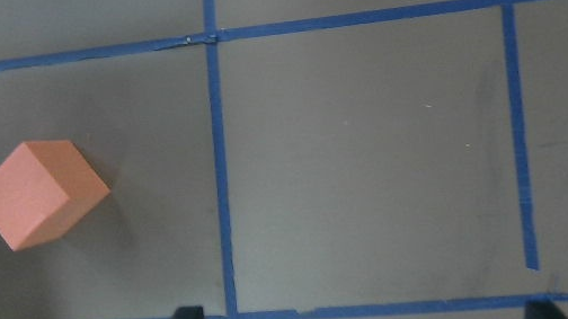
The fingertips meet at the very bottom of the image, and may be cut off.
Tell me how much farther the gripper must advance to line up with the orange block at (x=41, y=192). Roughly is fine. 23 centimeters more.
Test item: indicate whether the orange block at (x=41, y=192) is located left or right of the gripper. I'm going with left.
